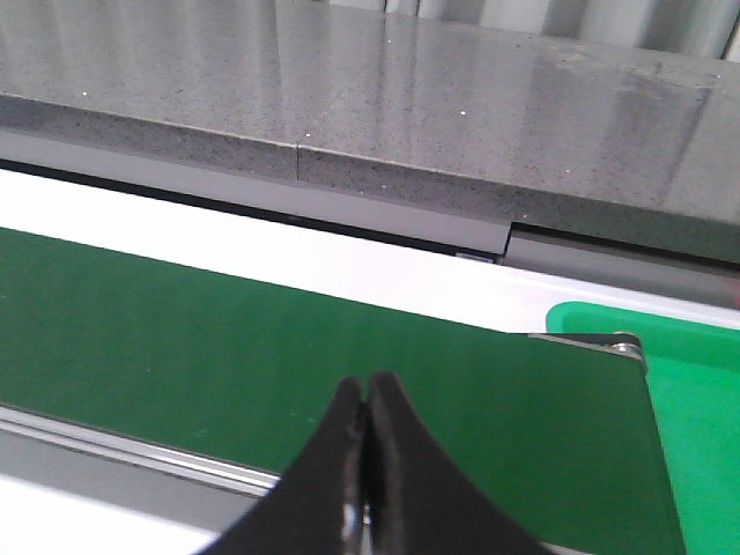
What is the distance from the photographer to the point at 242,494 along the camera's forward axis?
30.7 cm

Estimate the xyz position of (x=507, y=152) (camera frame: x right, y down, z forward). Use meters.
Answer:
(0.143, -0.114, 0.580)

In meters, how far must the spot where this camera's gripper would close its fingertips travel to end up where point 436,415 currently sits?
0.23

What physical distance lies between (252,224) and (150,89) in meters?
0.19

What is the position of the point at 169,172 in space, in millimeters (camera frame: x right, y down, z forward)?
(-206, -96, 599)

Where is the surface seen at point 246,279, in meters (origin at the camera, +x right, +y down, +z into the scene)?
(-0.087, 0.011, 0.416)

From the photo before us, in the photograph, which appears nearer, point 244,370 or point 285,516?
point 285,516

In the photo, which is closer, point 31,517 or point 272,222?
point 31,517

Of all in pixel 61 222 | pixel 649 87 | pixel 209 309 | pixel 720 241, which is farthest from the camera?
pixel 649 87

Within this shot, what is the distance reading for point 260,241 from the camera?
1.883 feet

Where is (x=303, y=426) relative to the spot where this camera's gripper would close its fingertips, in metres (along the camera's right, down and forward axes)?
(-0.038, 0.058, 0.202)

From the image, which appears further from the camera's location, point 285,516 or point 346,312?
point 346,312

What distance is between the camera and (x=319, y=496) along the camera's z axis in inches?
2.90

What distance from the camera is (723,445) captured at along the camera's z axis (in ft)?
1.36

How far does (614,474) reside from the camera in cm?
30.9

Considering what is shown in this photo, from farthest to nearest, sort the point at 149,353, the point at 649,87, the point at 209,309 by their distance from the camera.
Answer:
1. the point at 649,87
2. the point at 209,309
3. the point at 149,353

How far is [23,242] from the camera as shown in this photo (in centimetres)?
43.1

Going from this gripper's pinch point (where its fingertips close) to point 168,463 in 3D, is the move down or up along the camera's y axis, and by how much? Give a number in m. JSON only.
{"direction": "down", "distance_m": 0.074}

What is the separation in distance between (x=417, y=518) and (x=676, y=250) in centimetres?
53.7

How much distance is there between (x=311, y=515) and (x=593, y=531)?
262 mm

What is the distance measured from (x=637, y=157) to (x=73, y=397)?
555mm

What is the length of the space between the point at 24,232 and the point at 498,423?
1.228 feet

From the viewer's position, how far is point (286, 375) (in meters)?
0.35

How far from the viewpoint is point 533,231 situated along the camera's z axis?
0.56 m

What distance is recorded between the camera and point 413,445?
0.09 metres

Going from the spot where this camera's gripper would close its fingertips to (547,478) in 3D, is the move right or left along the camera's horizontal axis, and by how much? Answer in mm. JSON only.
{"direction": "right", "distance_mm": 93}

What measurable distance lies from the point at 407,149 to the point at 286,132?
12.2cm
